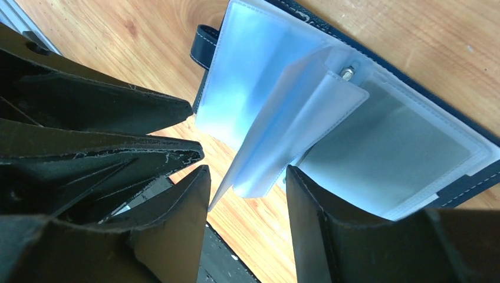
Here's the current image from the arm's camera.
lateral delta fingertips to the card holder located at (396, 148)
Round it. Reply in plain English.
Taken left-right from the claw, the card holder located at (396, 148) is located 8 cm to the right.
